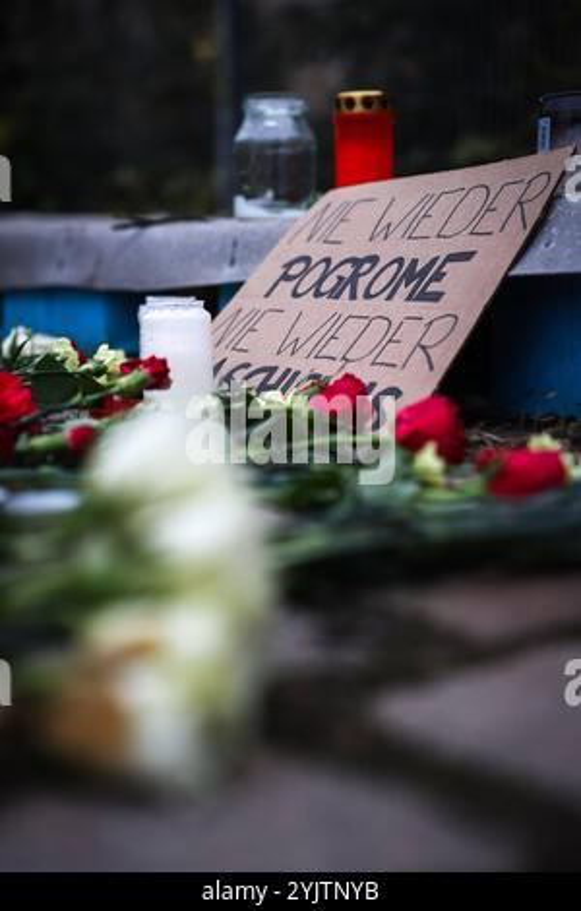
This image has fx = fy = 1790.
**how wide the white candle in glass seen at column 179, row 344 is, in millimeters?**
57 mm

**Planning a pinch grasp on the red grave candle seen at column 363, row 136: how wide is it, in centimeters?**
6.0 cm

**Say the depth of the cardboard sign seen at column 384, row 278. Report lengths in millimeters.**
1566 mm

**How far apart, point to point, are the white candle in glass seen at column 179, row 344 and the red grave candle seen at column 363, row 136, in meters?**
0.578 m

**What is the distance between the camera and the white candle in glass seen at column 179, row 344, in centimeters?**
140.5 cm

